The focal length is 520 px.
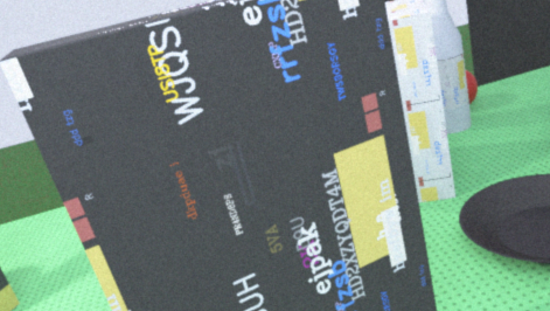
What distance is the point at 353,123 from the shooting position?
0.269 meters

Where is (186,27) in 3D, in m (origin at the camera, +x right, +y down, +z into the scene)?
(-0.037, -0.055, 0.230)

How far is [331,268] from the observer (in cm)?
28.7

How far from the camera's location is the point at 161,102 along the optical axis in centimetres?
23.4

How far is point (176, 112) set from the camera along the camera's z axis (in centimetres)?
23.7

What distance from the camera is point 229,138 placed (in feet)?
0.815

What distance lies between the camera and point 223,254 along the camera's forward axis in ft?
0.860

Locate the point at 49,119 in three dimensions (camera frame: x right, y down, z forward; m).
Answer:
(-0.090, -0.014, 0.221)

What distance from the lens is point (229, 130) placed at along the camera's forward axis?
24.7cm

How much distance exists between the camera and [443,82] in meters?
0.746

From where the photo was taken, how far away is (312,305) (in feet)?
0.947
